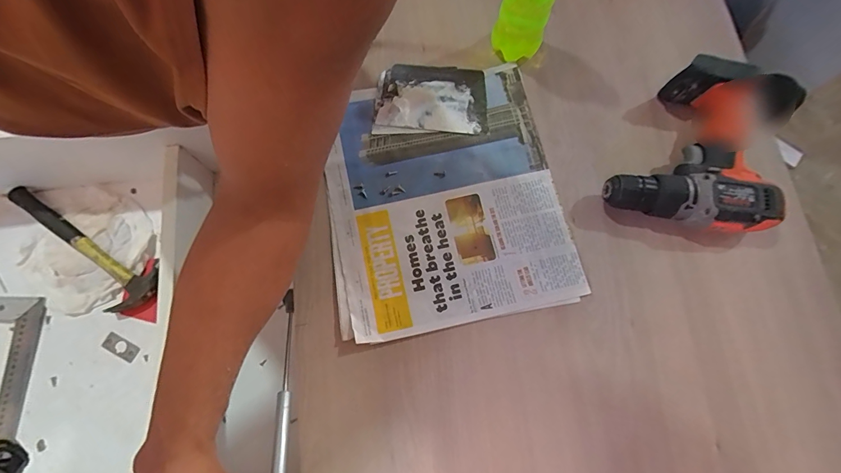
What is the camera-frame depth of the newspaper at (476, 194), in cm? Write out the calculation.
Opposite edges: (332, 250), (560, 203)
Real size parallel to the image plane: about 28.2 cm
Size in the image = sqrt((560 - 332)^2 + (250 - 203)^2) = 233 px
Focal length: about 390 px
Depth = focal length * real size / size in the image = 390 * 28.2 / 233 = 47.2 cm
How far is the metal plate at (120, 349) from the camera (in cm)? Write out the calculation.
Opposite edges: (105, 338), (136, 356)
Real size parallel to the image plane: about 5.6 cm
Size in the image = sqrt((136 - 105)^2 + (356 - 338)^2) = 36 px
Depth = focal length * real size / size in the image = 390 * 5.6 / 36 = 60.7 cm
